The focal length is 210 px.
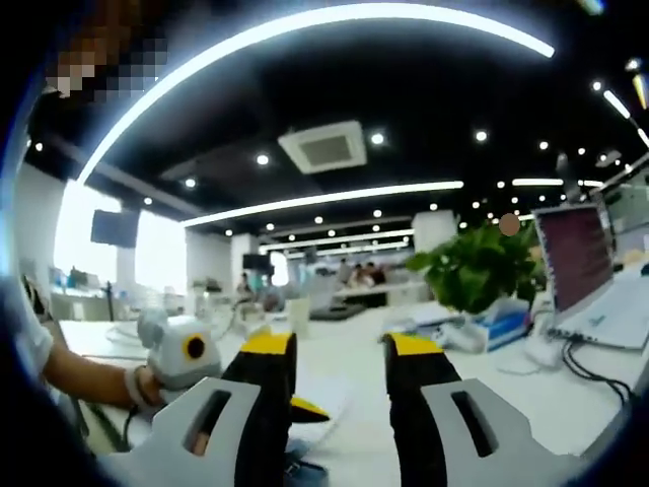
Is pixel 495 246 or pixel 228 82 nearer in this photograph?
pixel 495 246

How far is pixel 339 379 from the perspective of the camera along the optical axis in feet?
1.078

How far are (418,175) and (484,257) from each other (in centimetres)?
403.4

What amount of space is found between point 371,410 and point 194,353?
22.9 centimetres

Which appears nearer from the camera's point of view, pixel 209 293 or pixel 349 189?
pixel 209 293

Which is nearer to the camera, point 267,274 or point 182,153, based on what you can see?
point 182,153

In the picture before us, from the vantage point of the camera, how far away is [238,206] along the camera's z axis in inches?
190.96

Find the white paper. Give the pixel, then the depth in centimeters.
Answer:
(322, 398), 26.2 centimeters

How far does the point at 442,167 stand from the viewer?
3.707m

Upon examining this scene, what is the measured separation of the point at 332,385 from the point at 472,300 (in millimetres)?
320

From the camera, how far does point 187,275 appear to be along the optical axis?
14.343ft

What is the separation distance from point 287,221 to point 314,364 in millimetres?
5667

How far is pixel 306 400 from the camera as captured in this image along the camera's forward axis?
255 millimetres

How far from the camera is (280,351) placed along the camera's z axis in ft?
0.269

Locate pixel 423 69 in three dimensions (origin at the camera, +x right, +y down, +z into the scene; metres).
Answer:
(0.943, -1.804, 1.683)

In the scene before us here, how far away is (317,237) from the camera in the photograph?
570.1 centimetres

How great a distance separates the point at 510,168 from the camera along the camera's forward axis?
3403 mm

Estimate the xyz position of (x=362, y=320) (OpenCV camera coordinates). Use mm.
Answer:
(114, 368, 889)
